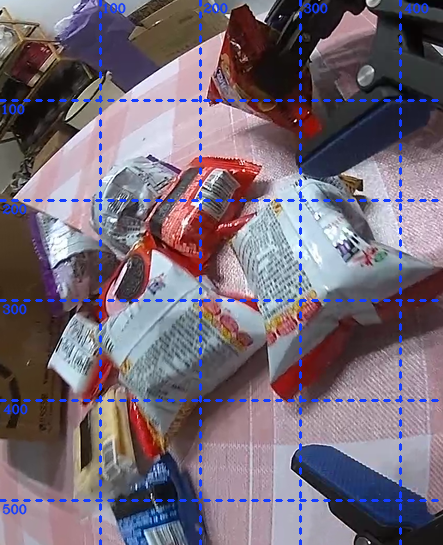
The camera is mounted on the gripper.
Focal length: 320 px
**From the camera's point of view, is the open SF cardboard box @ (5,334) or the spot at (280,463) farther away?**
The open SF cardboard box @ (5,334).

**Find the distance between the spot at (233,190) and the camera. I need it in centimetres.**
24.5 centimetres.

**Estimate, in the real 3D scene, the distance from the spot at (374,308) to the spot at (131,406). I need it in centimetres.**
17.7 centimetres.

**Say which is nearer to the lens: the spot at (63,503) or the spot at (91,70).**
The spot at (63,503).

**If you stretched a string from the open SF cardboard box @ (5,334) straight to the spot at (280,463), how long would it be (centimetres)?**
27.6 centimetres.

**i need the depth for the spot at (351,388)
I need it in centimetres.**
16.6 centimetres.

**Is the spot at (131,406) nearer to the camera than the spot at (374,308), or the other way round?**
The spot at (374,308).

